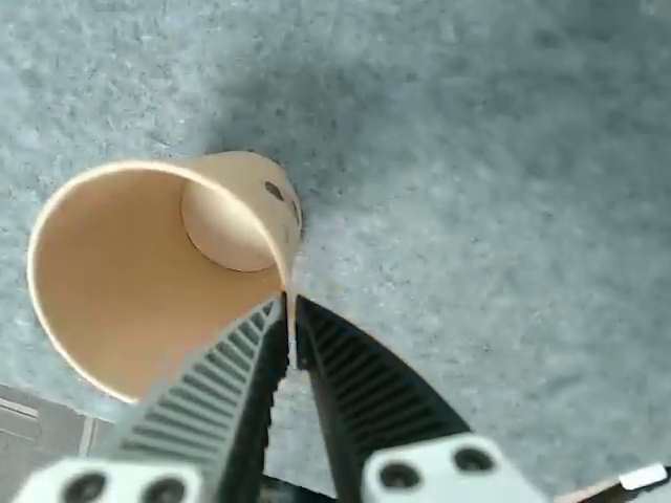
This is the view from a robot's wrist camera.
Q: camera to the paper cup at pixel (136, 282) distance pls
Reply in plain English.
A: The distance between the lens and the paper cup at pixel (136, 282) is 17.1 centimetres.
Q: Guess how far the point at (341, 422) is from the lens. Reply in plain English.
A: The z-distance from the camera to the point at (341, 422) is 8.9 centimetres.
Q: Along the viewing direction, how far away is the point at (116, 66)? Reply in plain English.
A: The point at (116, 66) sits 19.5 centimetres from the camera.
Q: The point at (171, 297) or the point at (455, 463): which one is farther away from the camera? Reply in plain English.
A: Measured from the camera, the farther of the point at (171, 297) and the point at (455, 463) is the point at (171, 297).
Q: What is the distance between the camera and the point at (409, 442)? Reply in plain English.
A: The point at (409, 442) has a depth from the camera of 8.3 centimetres.
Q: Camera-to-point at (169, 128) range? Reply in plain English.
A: The range from the camera to the point at (169, 128) is 20.1 centimetres.
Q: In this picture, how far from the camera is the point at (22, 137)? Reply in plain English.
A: The depth of the point at (22, 137) is 20.8 centimetres.
